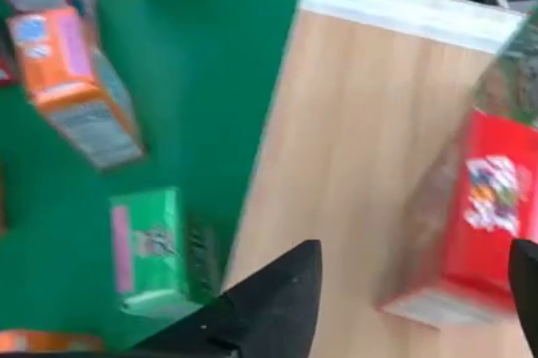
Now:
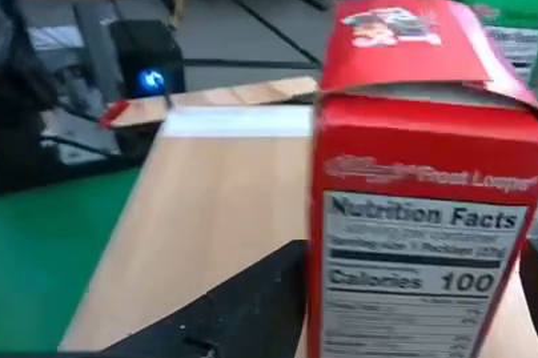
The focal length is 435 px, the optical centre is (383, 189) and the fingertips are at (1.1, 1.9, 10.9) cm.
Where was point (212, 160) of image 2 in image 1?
[340, 50]
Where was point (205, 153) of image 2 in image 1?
[335, 40]
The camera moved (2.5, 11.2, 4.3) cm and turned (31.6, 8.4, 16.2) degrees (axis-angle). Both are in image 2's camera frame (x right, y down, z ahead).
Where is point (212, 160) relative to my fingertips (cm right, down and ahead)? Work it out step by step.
Same point in image 1: (340, 50)
Lens distortion: small
Corrected for the turn = (340, 50) rotated by (-31.6, -8.4, -16.2) degrees = (271, 321)
Parallax in y = 321 - 160 = 161 px
Pixels from centre = 321 - 189 = 132 px
Depth = (focal length · move down - pixels from centre · move ahead) / parallax = (435 · 11.2 - 132 · 4.3) / 161 = (4872 - 567.6) / 161 = 4304.4 / 161 = 26.7 cm
Right of the camera = (x - centre x) · depth / focal length = (212 - 383) · 26.7 / 435 = -10.5 cm
Down from the camera = (y - centre y) · depth / focal length = (160 - 189) · 26.7 / 435 = -1.8 cm
Offset = (right, down, depth) - fingertips = (-10.5, -1.8, 26.7) - (1.1, 1.9, 10.9) = (-11.6, -3.7, 15.8) cm
Between the fingers? no
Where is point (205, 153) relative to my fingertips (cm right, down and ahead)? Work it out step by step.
Same point in image 1: (335, 40)
Lens distortion: small
Corrected for the turn = (335, 40) rotated by (-31.6, -8.4, -16.2) degrees = (264, 313)
Parallax in y = 313 - 153 = 160 px
Pixels from centre = 313 - 189 = 124 px
Depth = (focal length · move down - pixels from centre · move ahead) / parallax = (435 · 11.2 - 124 · 4.3) / 160 = (4872 - 533.2) / 160 = 4338.8 / 160 = 27.1 cm
Right of the camera = (x - centre x) · depth / focal length = (205 - 383) · 27.1 / 435 = -11.1 cm
Down from the camera = (y - centre y) · depth / focal length = (153 - 189) · 27.1 / 435 = -2.2 cm
Offset = (right, down, depth) - fingertips = (-11.1, -2.2, 27.1) - (1.1, 1.9, 10.9) = (-12.2, -4.1, 16.2) cm
Between the fingers? no
